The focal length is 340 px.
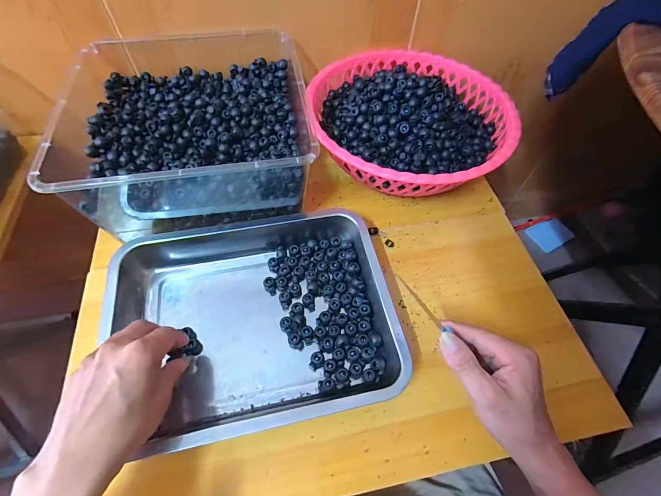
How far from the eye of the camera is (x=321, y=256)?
45.2 centimetres

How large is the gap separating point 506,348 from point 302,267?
0.822 feet

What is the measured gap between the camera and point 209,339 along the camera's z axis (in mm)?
400

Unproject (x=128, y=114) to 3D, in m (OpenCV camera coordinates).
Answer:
(-0.282, -0.186, 0.470)

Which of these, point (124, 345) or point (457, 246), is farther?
point (457, 246)

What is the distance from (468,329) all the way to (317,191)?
30.3 cm

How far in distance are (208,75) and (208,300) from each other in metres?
0.358

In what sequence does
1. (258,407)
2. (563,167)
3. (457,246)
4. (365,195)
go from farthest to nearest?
(563,167) → (365,195) → (457,246) → (258,407)

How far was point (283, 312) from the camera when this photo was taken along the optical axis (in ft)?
1.367

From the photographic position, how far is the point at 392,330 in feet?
1.203

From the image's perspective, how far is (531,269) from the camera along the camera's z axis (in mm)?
457

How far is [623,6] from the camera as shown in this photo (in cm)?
44.6

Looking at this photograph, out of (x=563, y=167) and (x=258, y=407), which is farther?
(x=563, y=167)

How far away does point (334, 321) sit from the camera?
0.407 m

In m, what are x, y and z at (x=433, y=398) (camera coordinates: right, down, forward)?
(0.115, 0.168, 0.375)

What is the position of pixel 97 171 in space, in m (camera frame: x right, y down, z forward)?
(-0.291, -0.096, 0.421)

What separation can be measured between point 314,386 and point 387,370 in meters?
0.082

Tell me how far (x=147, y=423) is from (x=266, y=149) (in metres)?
0.348

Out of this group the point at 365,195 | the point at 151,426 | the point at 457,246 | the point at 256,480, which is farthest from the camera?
the point at 365,195

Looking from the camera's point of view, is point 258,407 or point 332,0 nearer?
point 258,407

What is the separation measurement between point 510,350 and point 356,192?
0.319 metres

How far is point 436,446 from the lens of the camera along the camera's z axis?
34.8 centimetres

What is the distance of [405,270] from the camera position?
45.5 centimetres
